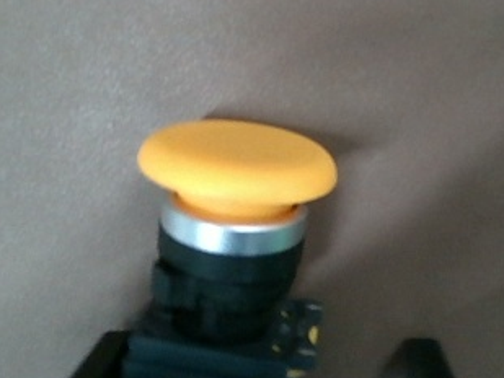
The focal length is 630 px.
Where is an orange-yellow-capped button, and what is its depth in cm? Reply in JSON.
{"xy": [234, 170], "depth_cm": 11.5}
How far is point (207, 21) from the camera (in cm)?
14.2
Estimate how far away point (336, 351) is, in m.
0.15
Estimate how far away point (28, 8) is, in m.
0.14
